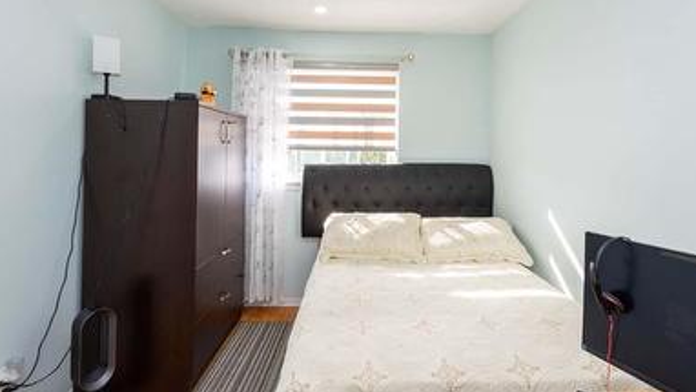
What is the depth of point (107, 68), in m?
2.068
